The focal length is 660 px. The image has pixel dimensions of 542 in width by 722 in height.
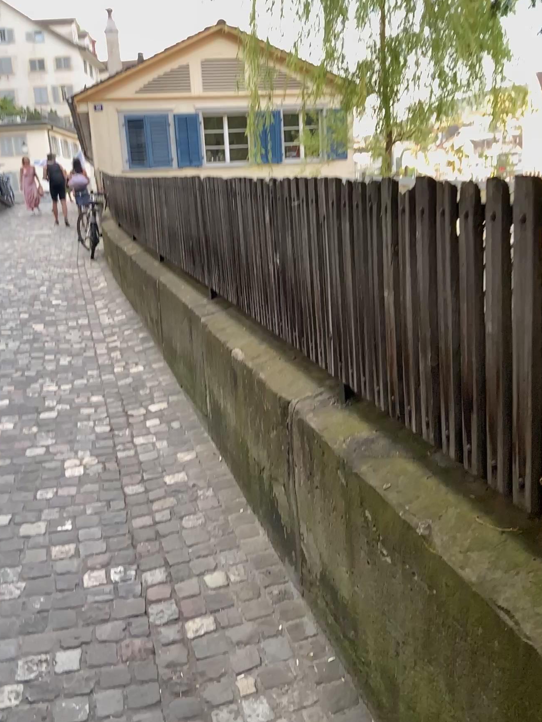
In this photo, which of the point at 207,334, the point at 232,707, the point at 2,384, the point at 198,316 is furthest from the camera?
the point at 2,384

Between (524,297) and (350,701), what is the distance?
1291 millimetres

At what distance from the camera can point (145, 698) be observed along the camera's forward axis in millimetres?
1893

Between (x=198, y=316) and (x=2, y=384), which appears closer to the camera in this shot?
(x=198, y=316)

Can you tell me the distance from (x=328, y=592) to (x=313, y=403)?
0.57 meters

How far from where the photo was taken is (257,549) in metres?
2.54

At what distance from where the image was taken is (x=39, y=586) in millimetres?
2370

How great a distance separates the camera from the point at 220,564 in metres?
2.48

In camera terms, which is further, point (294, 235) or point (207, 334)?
point (207, 334)

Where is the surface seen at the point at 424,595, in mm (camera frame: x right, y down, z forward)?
(318, 485, 1373)

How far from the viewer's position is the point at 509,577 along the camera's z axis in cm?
117

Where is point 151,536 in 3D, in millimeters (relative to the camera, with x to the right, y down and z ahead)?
(-482, 710, 2681)

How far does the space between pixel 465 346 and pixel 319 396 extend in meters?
0.84

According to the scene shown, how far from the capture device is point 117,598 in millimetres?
2310

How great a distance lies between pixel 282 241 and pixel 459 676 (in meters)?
1.48

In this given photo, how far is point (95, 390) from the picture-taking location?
14.2 ft

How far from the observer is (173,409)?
396 centimetres

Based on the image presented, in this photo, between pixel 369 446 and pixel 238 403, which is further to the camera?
pixel 238 403

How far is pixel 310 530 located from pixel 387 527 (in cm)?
62

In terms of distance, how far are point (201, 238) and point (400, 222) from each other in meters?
2.20

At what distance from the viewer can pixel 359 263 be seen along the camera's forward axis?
1714 mm

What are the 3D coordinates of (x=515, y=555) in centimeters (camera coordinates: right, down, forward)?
(45, 35, 121)

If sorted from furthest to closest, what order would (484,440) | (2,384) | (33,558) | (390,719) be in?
(2,384) → (33,558) → (390,719) → (484,440)
